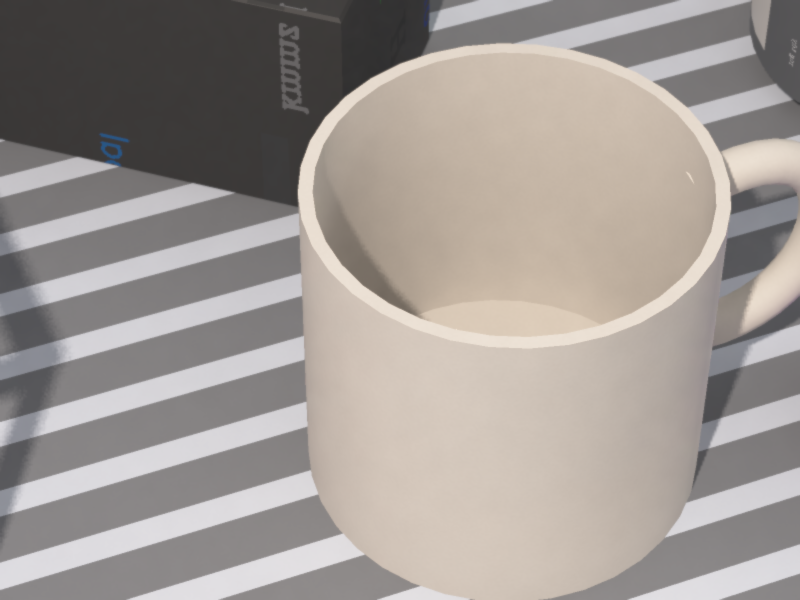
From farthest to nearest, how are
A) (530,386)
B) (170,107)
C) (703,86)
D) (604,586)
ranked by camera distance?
1. (703,86)
2. (170,107)
3. (604,586)
4. (530,386)

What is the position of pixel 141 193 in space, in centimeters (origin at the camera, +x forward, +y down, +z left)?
(64.1, -2.7, 6.5)

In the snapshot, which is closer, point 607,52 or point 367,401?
point 367,401

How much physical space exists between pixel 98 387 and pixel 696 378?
147mm

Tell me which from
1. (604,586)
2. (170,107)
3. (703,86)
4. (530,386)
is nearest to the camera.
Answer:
(530,386)

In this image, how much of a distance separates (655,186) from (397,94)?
61mm

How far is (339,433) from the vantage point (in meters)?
0.542

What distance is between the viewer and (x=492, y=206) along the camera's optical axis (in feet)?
1.925

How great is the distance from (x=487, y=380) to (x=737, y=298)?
101 millimetres

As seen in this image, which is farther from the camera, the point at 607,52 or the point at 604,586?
the point at 607,52

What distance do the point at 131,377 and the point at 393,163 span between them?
85 mm

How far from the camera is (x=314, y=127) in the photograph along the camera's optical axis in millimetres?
614

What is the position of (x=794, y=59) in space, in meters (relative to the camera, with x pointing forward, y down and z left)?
(0.648, -0.061, -0.100)

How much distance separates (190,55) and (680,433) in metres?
0.156

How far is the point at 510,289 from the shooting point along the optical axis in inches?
23.91

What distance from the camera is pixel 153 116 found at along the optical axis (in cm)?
62.9

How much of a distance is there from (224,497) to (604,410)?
0.341ft

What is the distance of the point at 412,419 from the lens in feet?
1.698

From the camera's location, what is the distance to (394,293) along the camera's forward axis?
0.596 meters

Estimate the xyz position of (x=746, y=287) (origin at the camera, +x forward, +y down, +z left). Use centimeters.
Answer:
(58.2, -0.3, -7.9)

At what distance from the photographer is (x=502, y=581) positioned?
549mm

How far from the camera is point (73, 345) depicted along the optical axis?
606 millimetres

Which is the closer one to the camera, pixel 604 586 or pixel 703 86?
pixel 604 586
